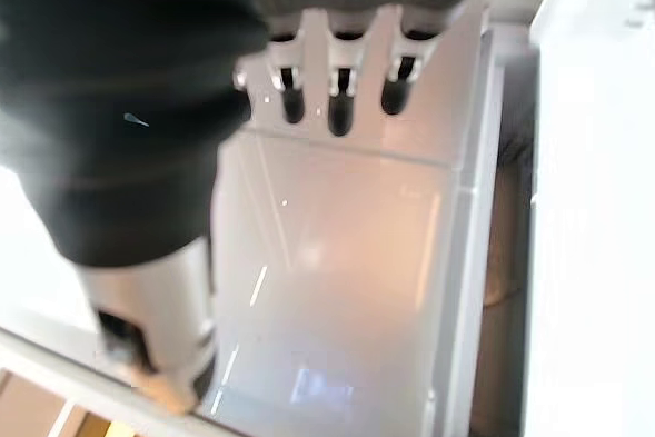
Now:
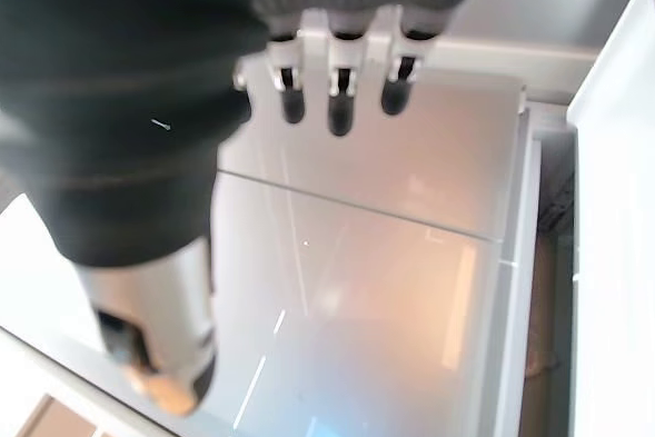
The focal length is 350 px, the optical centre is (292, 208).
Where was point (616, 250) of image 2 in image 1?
[573, 168]
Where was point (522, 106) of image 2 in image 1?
[484, 26]
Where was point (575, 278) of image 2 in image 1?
[533, 200]
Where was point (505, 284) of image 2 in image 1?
[464, 211]
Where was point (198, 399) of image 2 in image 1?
on the gripper
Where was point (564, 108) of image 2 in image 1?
[527, 27]
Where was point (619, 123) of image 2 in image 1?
[581, 37]
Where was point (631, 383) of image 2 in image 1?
[585, 296]
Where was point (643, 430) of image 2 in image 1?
[597, 341]
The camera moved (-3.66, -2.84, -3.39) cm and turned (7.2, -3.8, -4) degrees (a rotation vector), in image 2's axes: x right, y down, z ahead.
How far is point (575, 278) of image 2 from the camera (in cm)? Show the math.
In image 1: (533, 200)
Lens distortion: small
Without the rotation = (533, 200) rotated by (-7.2, 3.8, 4) degrees = (570, 264)
Shift in y = 264 − 278 = -14 px
Pixels from centre = 264 − 208 = 56 px
Depth = (focal length × move down − pixels from centre × move ahead) ÷ shift = (350 × (-2.84) − 56 × (-3.39)) ÷ (-14) = (-994 − (-189.84)) ÷ (-14) = -804.16 ÷ (-14) = 57.4 cm
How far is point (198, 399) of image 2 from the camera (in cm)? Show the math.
In image 1: it moves with the camera, so can't triangulate
Estimated depth ≈ 8.8 cm
